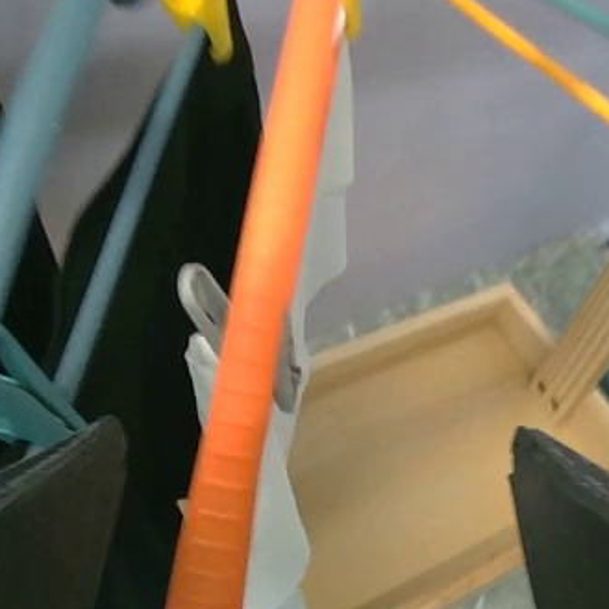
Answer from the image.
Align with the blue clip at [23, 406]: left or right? In the photo, the blue clip at [23, 406] is found to the left of the gripper.
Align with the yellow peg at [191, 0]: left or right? In the photo, the yellow peg at [191, 0] is found to the left of the gripper.
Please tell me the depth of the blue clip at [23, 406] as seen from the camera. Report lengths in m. Looking through the camera, the blue clip at [23, 406] is about 0.183 metres away.
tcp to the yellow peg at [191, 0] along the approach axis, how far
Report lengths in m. The forward offset of the yellow peg at [191, 0] from the gripper's fingertips along the tool axis is 0.192 metres.
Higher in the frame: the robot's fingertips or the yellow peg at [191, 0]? The yellow peg at [191, 0] is higher in the frame.
